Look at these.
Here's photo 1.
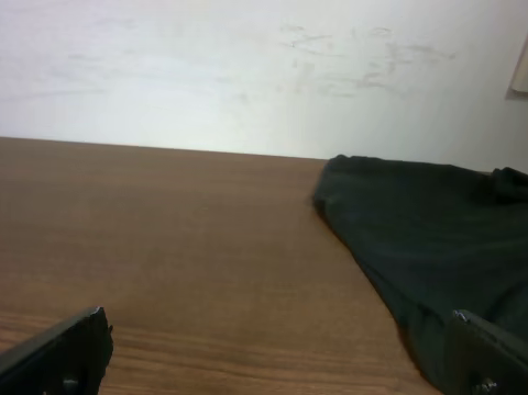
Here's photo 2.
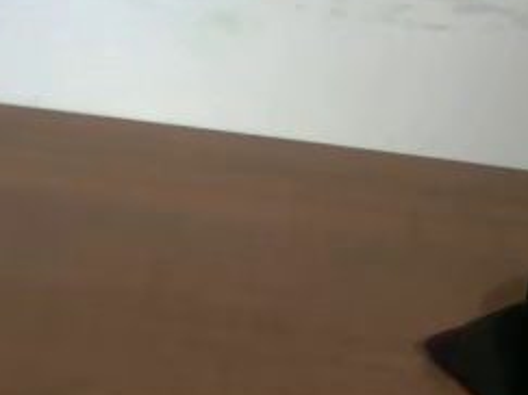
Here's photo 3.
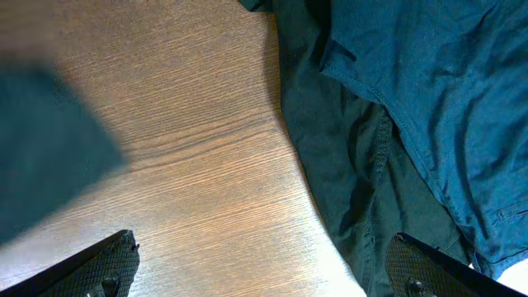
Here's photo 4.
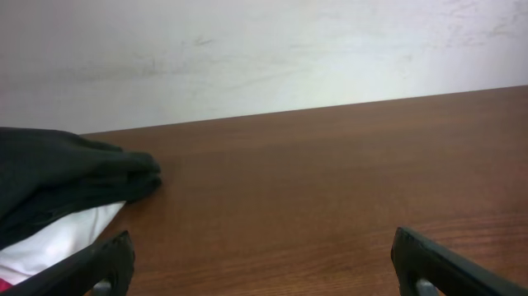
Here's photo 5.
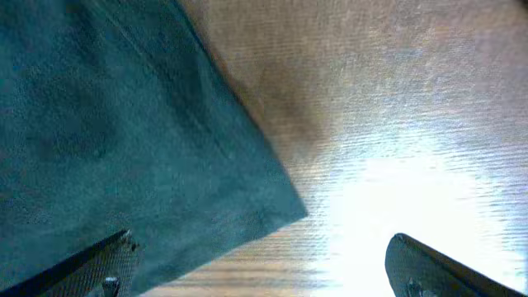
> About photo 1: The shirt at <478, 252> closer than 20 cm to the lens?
No.
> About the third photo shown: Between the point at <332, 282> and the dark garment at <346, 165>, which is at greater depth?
The point at <332, 282>.
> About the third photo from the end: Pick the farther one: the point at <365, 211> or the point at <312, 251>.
The point at <312, 251>.
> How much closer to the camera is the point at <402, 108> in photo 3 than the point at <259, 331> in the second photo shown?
16.3 cm.
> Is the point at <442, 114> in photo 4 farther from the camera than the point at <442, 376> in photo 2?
Yes.
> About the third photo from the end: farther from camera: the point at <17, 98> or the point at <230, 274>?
The point at <230, 274>.
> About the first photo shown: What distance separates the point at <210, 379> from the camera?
26.0 cm.
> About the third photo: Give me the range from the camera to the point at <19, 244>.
27.6 cm.
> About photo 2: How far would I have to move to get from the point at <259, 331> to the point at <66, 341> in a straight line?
10.4 cm.
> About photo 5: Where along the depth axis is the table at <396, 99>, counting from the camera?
12.1 cm.
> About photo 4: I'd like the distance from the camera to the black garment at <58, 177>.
27.1 cm.
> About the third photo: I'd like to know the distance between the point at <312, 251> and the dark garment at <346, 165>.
11.2 cm.
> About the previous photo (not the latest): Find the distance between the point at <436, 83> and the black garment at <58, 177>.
74.3 cm.
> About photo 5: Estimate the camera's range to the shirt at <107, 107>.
12.9 cm.
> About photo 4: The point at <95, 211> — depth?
31.4 cm.
